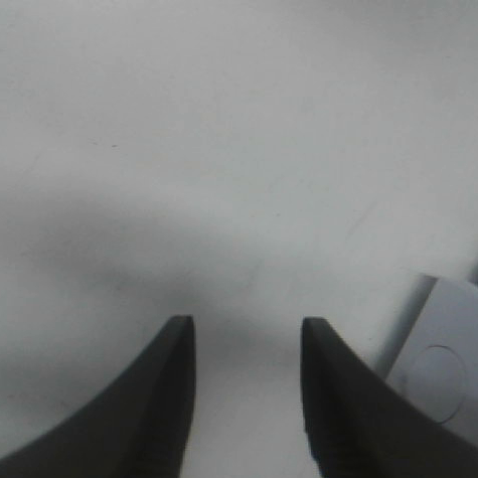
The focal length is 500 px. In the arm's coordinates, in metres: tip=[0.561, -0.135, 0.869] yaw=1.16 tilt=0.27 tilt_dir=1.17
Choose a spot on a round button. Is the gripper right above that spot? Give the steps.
Round button: pixel (435, 382)
Spot straight below the gripper: (177, 208)
Gap right in the picture ≈ 0.120 m
Gap up in the picture ≈ -0.091 m
Picture right, in the arm's axes = (cos(yaw), sin(yaw)) = (cos(1.16), sin(1.16)) = (0.399, 0.917)
Picture up, in the arm's axes = (-sin(yaw), cos(yaw)) = (-0.917, 0.399)
Move = gap right × picture right + gap up × picture up = 0.120 × (0.399, 0.917) + (-0.091) × (-0.917, 0.399) = (0.131, 0.074) m
Goal = tip + move = (0.561, -0.135) + (0.131, 0.074) = (0.692, -0.061) m
Distance to move = √(0.131² + 0.074²) = 0.150 m
Lined up (within 0.02 m)? 0.150 ≥ 0.02, so no
